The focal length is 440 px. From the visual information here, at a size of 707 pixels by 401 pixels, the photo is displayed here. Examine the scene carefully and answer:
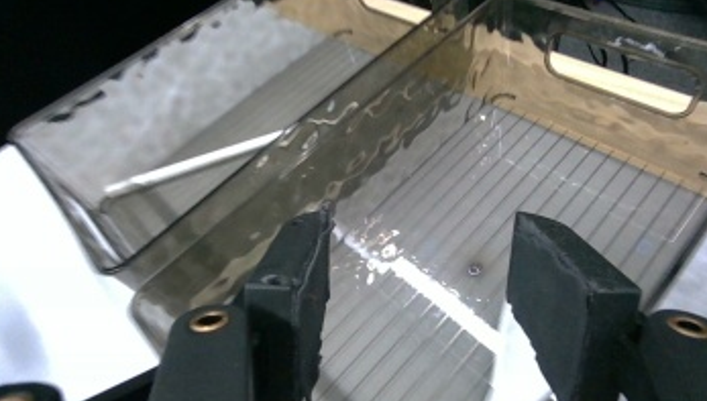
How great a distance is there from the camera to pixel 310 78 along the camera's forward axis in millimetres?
377

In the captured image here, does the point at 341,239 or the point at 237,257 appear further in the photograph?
the point at 341,239

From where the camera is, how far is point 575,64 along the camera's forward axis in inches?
10.23

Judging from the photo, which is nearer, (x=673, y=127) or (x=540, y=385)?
(x=540, y=385)

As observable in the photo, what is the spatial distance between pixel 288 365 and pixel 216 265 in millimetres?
172

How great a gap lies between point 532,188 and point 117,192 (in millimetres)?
296

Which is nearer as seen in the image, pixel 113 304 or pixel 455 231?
pixel 455 231

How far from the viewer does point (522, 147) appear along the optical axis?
0.28 m

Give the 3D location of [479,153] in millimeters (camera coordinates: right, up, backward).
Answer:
(83, 30, -286)

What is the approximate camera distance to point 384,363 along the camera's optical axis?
0.22 m

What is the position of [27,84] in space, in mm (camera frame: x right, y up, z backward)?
(-374, 133, -530)

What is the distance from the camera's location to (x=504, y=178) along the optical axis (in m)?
0.27

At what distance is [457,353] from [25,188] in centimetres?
37.3

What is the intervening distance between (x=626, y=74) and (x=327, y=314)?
0.22 meters

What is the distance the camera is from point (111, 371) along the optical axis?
255 millimetres

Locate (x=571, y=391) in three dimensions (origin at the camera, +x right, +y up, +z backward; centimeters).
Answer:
(3.6, -3.2, -7.1)

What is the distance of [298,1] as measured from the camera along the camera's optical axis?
37.6cm

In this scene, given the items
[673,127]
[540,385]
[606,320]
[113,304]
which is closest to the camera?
[606,320]

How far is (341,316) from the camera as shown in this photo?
0.24 m

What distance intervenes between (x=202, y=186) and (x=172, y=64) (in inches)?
3.65

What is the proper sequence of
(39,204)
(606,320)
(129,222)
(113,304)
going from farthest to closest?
1. (39,204)
2. (129,222)
3. (113,304)
4. (606,320)

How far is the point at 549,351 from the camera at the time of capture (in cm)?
7.9

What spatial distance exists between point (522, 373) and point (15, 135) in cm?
32.1
